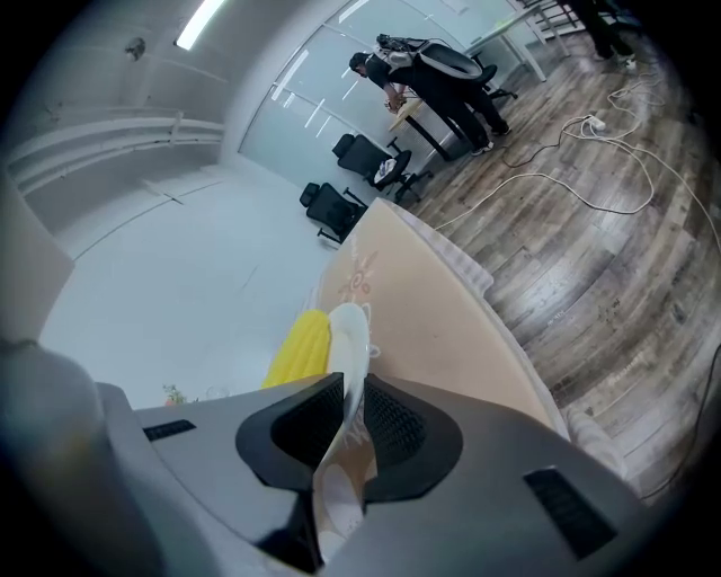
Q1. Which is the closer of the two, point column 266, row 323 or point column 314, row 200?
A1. point column 266, row 323

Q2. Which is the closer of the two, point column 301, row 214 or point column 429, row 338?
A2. point column 429, row 338

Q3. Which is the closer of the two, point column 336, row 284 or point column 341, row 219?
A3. point column 336, row 284

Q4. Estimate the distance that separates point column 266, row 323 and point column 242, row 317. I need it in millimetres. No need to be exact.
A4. 143

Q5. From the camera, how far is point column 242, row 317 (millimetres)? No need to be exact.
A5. 854

